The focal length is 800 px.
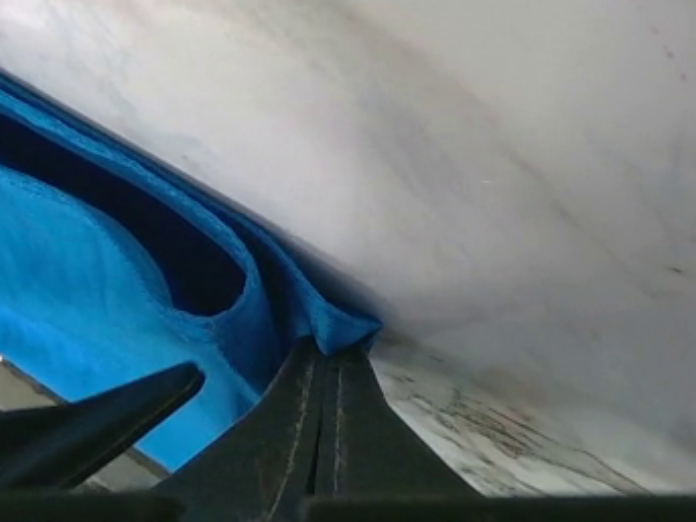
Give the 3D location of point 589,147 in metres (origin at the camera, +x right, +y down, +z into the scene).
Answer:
(0.024, -0.011, 0.077)

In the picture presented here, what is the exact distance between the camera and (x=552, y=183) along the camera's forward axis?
0.085 meters

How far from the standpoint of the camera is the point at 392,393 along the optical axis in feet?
0.525

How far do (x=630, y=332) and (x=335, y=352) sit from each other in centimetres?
5.3

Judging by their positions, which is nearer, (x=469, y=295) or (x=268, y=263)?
(x=469, y=295)

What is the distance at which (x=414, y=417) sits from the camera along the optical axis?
16.2 cm

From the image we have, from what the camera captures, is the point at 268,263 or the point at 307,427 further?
the point at 268,263

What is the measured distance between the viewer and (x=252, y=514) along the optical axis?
7.1cm

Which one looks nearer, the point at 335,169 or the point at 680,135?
the point at 680,135

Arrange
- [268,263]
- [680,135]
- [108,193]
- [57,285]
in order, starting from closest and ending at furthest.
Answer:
1. [680,135]
2. [268,263]
3. [108,193]
4. [57,285]

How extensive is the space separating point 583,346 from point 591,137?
0.037 meters

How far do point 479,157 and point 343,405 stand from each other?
1.53 inches

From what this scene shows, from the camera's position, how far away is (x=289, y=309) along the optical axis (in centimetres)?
14.6

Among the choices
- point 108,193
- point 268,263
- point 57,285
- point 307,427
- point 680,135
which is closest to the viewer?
point 680,135

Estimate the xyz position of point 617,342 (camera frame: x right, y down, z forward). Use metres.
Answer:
(0.034, 0.010, 0.100)

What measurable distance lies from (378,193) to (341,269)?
0.087ft

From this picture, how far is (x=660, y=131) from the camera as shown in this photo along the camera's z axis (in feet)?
0.232

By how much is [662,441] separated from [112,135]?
0.349 feet

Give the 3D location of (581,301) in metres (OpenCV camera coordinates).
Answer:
(0.029, 0.005, 0.098)

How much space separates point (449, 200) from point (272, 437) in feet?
0.118

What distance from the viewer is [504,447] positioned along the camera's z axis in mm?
147

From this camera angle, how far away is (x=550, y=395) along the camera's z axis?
0.396 feet

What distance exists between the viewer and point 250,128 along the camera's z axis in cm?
11.5
